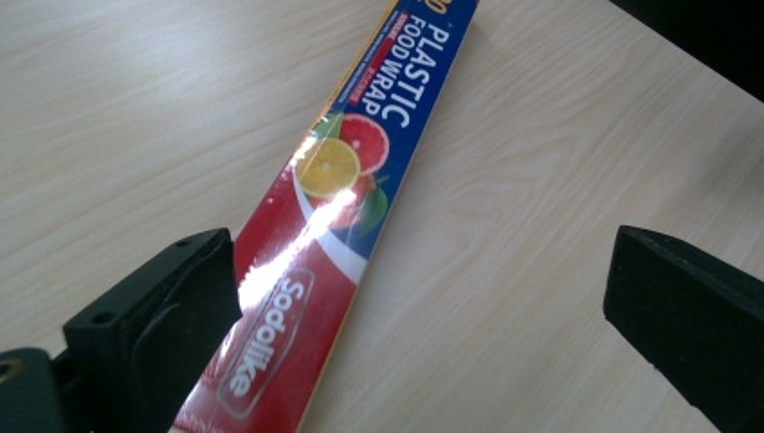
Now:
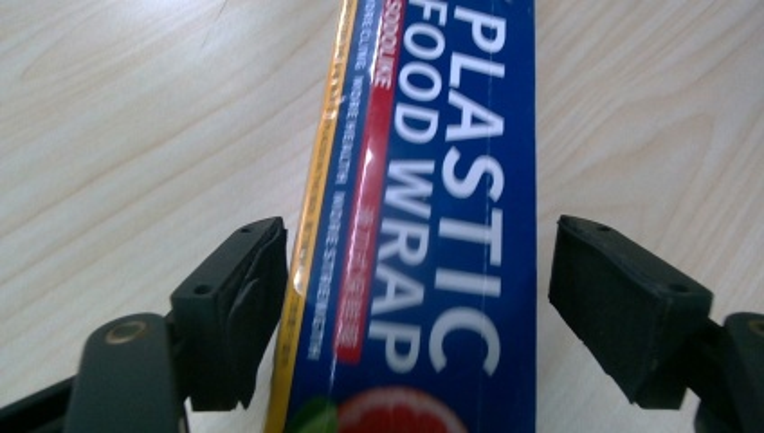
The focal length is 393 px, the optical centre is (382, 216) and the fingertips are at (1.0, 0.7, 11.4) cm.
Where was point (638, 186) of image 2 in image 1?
[531, 170]
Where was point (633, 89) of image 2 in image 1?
[531, 120]
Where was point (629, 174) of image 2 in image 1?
[527, 163]
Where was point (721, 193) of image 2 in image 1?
[579, 177]
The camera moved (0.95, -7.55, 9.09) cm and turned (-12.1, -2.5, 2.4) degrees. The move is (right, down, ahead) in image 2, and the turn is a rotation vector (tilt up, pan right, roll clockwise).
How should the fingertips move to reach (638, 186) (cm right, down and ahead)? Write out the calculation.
In image 1: (531, 170)
Lens distortion: small
Corrected for the turn = (531, 170) rotated by (12.1, 2.5, -2.4) degrees = (555, 74)
Shift in y = 74 - 186 = -112 px
Pixels from centre = 74 - 216 = -142 px
Depth = (focal length * move down - pixels from centre * move ahead) / shift = (393 * (-7.55) - (-142) * 9.09) / (-112) = (-2967.15 - (-1290.78)) / (-112) = -1676.37 / (-112) = 15.0 cm
Right of the camera = (x - centre x) * depth / focal length = (638 - 382) * 15.0 / 393 = 9.8 cm
Down from the camera = (y - centre y) * depth / focal length = (186 - 216) * 15.0 / 393 = -1.1 cm
Offset = (right, down, depth) - fingertips = (9.8, -1.1, 15.0) - (1.0, 0.7, 11.4) = (8.8, -1.8, 3.6) cm
Between the fingers? no
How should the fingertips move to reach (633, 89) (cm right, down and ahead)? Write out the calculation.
In image 1: (531, 120)
Lens distortion: small
Corrected for the turn = (531, 120) rotated by (12.1, 2.5, -2.4) degrees = (558, 16)
Shift in x = 558 - 633 = -75 px
Pixels from centre = 558 - 382 = 176 px
Depth = (focal length * move right - pixels from centre * move ahead) / shift = (393 * 0.95 - 176 * 9.09) / (-75) = (373.35 - 1599.84) / (-75) = -1226.49 / (-75) = 16.4 cm
Right of the camera ≈ 10.6 cm
Down from the camera ≈ -5.4 cm
Offset = (right, down, depth) - fingertips = (10.6, -5.4, 16.4) - (1.0, 0.7, 11.4) = (9.6, -6.1, 5.0) cm
Between the fingers? no
